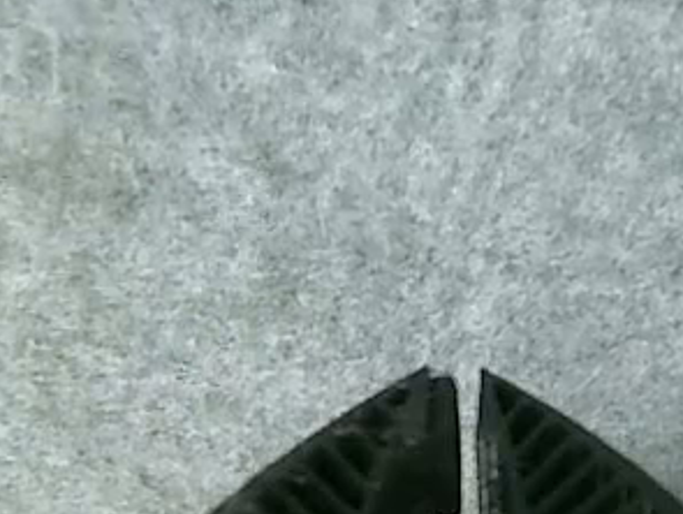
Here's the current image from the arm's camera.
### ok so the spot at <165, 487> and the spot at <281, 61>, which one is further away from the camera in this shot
the spot at <165, 487>

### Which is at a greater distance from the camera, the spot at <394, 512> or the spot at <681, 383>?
the spot at <681, 383>

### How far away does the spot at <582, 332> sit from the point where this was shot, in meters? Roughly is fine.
0.18m

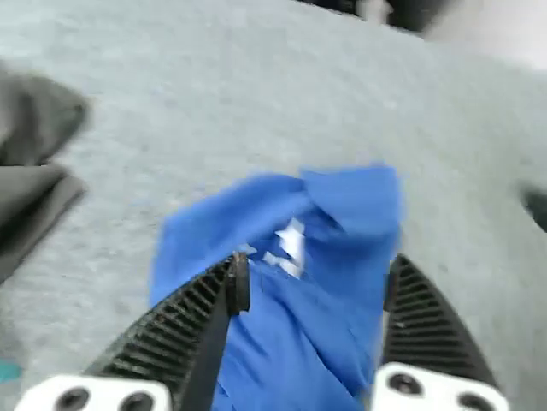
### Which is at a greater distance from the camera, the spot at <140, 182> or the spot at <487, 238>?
the spot at <487, 238>

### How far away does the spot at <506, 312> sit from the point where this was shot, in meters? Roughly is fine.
0.37m

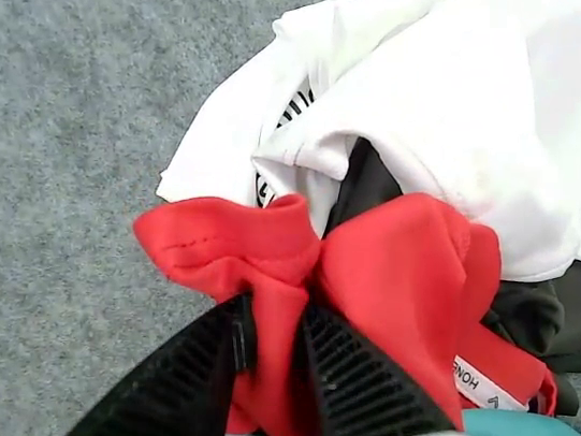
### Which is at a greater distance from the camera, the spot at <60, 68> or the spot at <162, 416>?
the spot at <60, 68>

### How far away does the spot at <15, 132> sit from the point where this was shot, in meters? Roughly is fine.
0.26m

